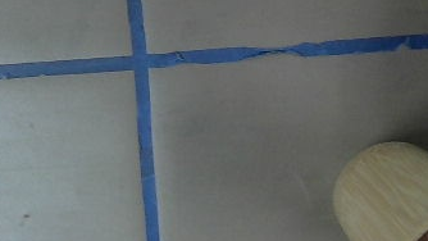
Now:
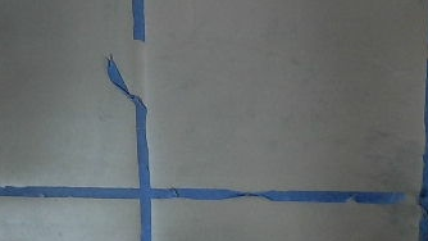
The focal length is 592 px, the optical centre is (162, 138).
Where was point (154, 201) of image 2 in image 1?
[152, 72]
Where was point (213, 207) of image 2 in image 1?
[229, 71]
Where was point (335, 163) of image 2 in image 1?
[383, 0]
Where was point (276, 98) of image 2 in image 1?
out of view
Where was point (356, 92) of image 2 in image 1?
out of view
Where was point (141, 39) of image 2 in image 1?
out of view
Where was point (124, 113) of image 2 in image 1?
out of view
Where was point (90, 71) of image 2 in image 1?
out of view
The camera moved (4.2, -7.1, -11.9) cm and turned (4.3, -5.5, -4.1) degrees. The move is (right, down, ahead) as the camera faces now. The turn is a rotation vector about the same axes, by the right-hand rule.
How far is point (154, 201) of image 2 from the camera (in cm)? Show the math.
Match in image 1: (152, 72)
Lens distortion: small
Corrected for the turn = (152, 72) rotated by (-4.3, 5.5, 4.1) degrees = (212, 118)
Parallax in y = 118 - 201 = -83 px
Pixels from centre = 118 - 138 = -20 px
Depth = (focal length * move down - pixels from centre * move ahead) / parallax = (592 * (-7.1) - (-20) * (-11.9)) / (-83) = (-4203.2 - 238) / (-83) = -4441.2 / (-83) = 53.5 cm
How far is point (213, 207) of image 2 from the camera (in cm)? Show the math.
Match in image 1: (229, 71)
Lens distortion: small
Corrected for the turn = (229, 71) rotated by (-4.3, 5.5, 4.1) degrees = (290, 122)
Parallax in y = 122 - 207 = -85 px
Pixels from centre = 122 - 138 = -16 px
Depth = (focal length * move down - pixels from centre * move ahead) / parallax = (592 * (-7.1) - (-16) * (-11.9)) / (-85) = (-4203.2 - 190.4) / (-85) = -4393.6 / (-85) = 51.7 cm
